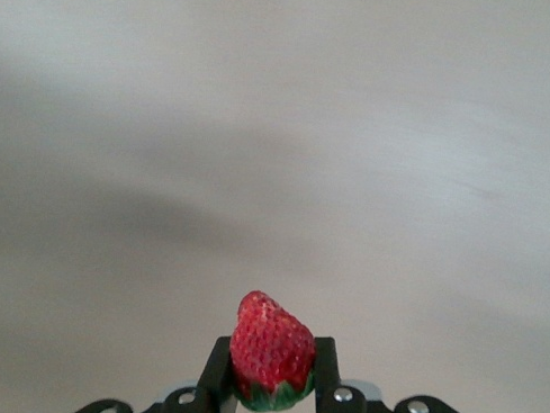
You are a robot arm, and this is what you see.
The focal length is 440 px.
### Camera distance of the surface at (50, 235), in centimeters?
Approximately 37.0 cm

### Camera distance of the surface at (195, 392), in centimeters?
Approximately 12.1 cm

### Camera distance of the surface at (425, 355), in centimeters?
Approximately 35.8 cm

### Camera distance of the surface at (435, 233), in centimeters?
Approximately 34.2 cm

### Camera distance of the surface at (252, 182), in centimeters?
Approximately 34.9 cm

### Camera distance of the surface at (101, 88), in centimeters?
Approximately 34.8 cm

